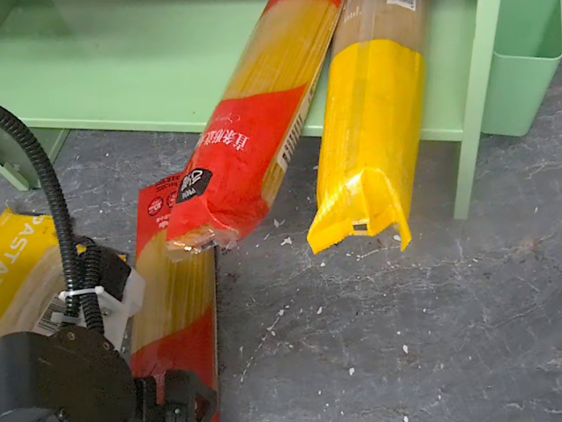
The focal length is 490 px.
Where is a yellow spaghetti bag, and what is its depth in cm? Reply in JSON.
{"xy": [374, 115], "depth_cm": 33.4}
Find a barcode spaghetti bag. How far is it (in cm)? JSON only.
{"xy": [232, 177], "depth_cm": 33.6}
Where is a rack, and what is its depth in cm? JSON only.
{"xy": [116, 52], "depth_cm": 46.8}
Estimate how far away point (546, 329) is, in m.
0.417
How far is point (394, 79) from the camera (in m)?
0.353
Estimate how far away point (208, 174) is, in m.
0.332
